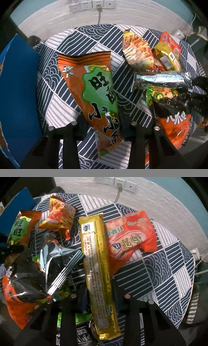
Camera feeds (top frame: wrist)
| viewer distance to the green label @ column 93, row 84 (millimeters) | 84 |
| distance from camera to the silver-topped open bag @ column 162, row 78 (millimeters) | 109 |
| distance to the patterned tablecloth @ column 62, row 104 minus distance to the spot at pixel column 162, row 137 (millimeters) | 78 |
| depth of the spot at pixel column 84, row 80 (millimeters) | 83 |
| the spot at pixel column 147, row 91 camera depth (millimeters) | 137 |
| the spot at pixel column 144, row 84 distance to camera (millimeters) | 132 |
